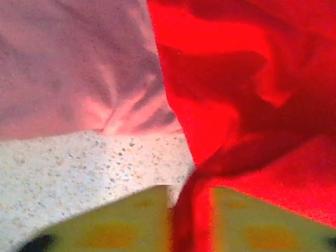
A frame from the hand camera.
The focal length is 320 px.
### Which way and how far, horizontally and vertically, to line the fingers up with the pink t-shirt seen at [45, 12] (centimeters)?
Left 10.9 centimetres, up 1.3 centimetres

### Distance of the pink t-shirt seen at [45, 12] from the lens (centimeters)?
23.9 centimetres

